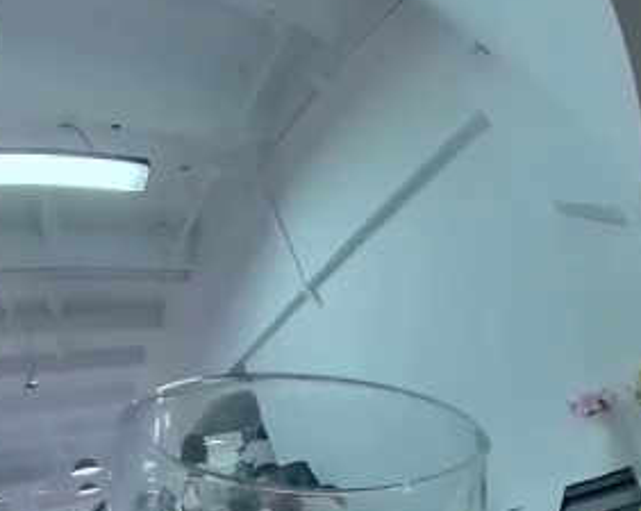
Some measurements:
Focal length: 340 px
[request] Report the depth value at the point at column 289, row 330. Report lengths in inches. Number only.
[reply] 84.8
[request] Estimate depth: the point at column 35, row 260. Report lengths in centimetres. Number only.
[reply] 234.8
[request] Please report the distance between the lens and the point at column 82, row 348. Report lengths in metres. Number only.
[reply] 3.807
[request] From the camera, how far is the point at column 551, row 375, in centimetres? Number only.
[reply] 101.2
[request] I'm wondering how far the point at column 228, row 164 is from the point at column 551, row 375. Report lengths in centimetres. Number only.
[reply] 233.4
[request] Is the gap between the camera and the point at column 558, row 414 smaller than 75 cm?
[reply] no
